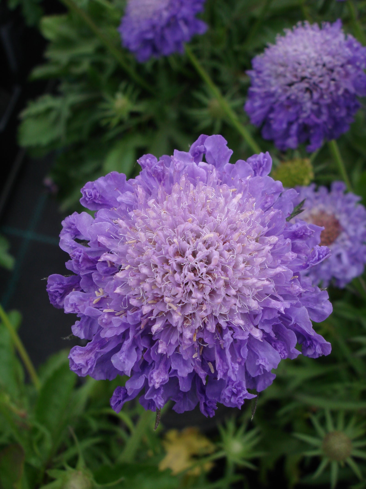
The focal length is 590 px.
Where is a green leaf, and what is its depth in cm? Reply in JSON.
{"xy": [55, 402], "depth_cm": 18.0}
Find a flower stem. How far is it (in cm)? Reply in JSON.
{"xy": [222, 101], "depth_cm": 18.9}
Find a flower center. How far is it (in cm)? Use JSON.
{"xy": [196, 256], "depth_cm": 13.1}
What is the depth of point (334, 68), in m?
0.173
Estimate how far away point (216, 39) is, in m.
0.243
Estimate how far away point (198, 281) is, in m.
0.132
